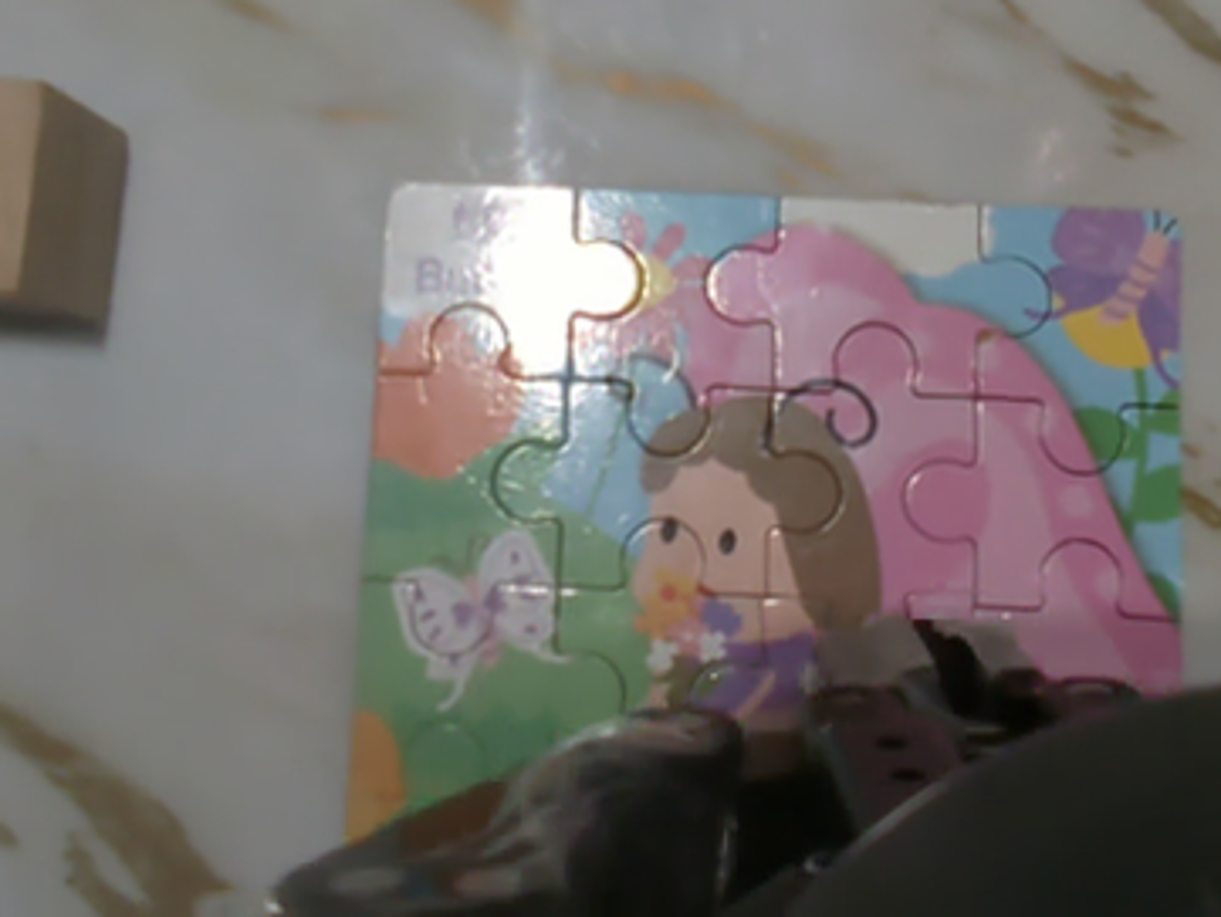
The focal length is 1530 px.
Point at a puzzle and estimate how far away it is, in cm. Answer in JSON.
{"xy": [769, 421], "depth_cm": 22.8}
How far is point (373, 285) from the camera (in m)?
0.23
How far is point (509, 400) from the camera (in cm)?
22.9
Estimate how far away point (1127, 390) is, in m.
0.23
